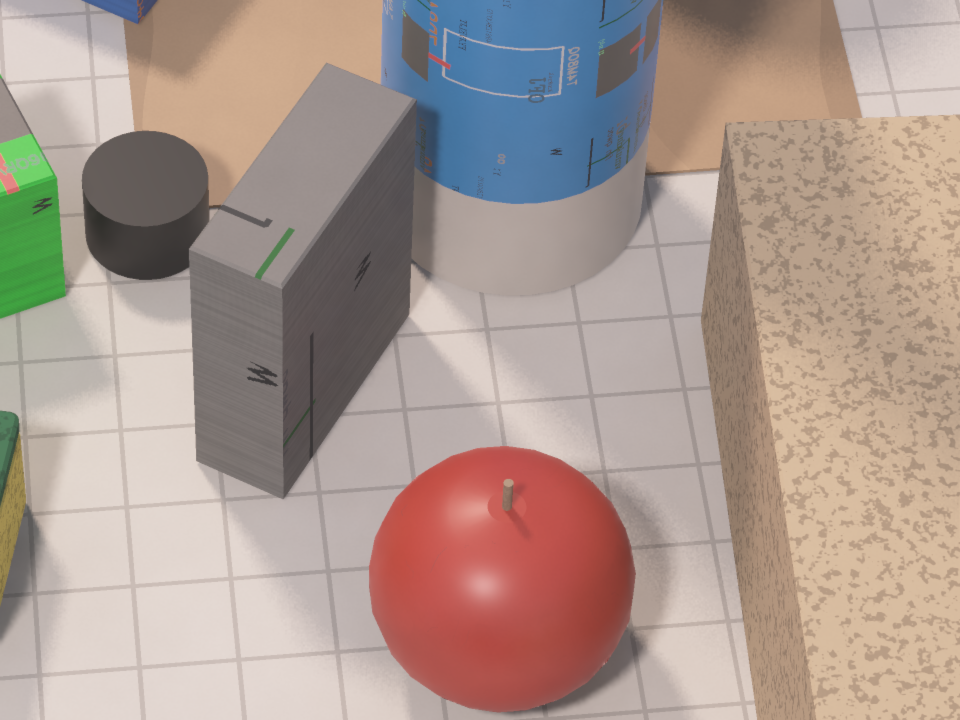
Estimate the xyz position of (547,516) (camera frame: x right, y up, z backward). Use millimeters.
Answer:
(17, -39, -1006)

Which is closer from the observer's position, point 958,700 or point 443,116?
point 958,700

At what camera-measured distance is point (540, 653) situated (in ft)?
3.291

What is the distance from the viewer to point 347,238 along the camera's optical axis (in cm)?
104.4

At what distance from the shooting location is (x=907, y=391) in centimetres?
100.5

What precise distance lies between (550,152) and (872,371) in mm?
123

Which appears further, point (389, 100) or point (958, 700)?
point (389, 100)

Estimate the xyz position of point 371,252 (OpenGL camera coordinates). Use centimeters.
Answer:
(-2.9, 2.9, -106.8)

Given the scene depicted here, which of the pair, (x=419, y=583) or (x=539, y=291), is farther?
(x=539, y=291)

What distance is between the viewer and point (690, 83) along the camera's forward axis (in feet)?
3.873

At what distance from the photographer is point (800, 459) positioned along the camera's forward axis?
99.1 cm

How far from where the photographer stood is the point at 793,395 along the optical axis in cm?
100.3

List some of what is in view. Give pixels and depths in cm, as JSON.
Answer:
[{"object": "cylinder", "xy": [144, 203], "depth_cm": 111.4}]

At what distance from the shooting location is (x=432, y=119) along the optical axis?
3.551ft

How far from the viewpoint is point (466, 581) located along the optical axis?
0.999 m

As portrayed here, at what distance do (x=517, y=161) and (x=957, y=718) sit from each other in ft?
0.724

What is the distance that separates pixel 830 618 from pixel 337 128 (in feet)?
0.627

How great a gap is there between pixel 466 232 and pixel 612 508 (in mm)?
117
